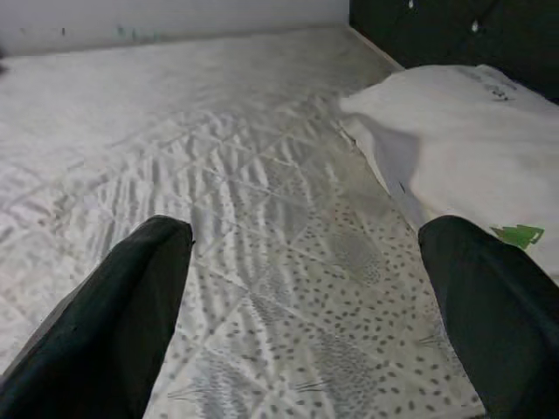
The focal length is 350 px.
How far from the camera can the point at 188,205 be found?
610 mm

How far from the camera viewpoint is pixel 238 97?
906 millimetres

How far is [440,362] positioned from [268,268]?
0.24 metres

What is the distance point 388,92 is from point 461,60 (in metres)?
0.28

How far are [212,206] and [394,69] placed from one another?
2.321 feet

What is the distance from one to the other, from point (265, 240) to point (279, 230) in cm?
2.9

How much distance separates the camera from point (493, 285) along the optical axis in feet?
0.24

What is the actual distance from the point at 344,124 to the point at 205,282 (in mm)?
427

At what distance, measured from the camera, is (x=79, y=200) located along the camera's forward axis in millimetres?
630

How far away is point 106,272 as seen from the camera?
68 millimetres

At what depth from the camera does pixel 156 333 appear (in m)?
0.08

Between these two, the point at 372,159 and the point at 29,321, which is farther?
the point at 372,159

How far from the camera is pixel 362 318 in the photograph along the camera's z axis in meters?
0.45

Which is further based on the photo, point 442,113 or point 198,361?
point 442,113

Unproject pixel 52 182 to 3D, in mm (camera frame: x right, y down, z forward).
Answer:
(-427, -45, 671)

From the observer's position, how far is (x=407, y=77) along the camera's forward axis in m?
0.65

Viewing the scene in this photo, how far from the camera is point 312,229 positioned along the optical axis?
1.843ft

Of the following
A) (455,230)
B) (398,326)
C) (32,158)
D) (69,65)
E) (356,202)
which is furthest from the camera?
(69,65)

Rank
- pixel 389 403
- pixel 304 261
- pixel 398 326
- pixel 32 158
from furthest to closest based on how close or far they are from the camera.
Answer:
1. pixel 32 158
2. pixel 304 261
3. pixel 398 326
4. pixel 389 403

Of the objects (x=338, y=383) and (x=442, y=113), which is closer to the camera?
(x=338, y=383)

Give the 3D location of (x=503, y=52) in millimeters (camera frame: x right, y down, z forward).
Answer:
(431, -294, 685)

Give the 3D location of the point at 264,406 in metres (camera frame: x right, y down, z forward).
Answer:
(-0.016, 0.211, 0.375)

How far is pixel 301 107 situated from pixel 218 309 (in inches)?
22.02
